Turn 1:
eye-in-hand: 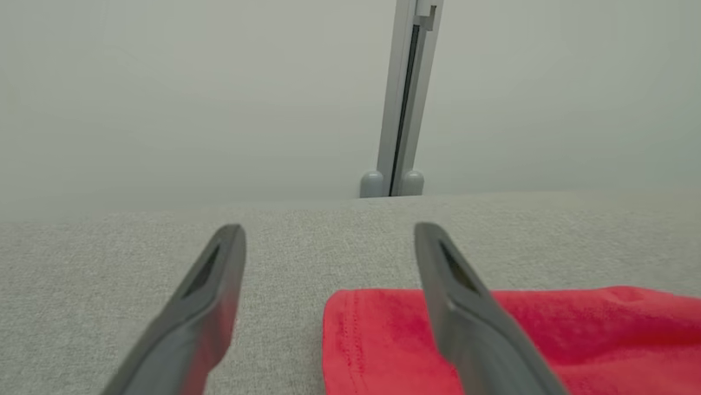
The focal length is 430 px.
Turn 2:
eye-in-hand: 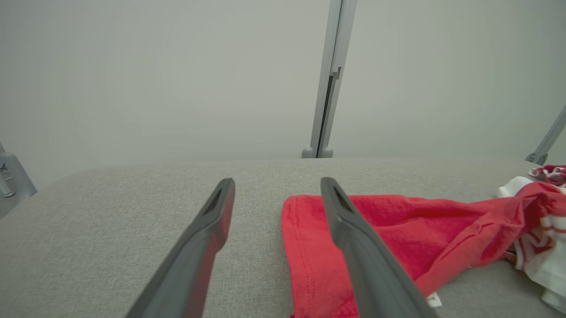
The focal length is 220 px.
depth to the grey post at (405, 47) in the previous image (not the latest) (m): 0.65
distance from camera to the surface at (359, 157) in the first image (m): 0.73
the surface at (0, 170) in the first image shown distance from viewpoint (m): 0.61
